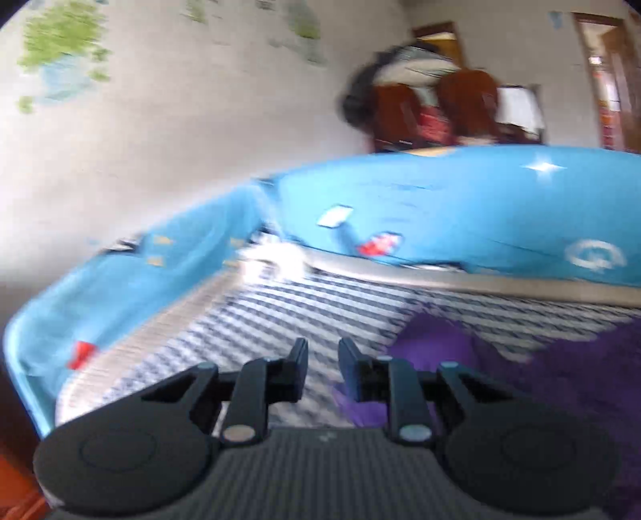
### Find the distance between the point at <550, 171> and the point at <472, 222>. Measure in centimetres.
13.7 centimetres or so.

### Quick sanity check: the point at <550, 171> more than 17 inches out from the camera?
no

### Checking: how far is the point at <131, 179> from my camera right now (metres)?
Looks like 0.748 metres.

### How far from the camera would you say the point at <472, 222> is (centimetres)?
37.6 centimetres.

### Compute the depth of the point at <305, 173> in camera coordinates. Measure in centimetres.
The point at <305, 173> sits about 55.2 centimetres away.

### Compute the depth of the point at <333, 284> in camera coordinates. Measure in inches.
Close to 17.8 inches.

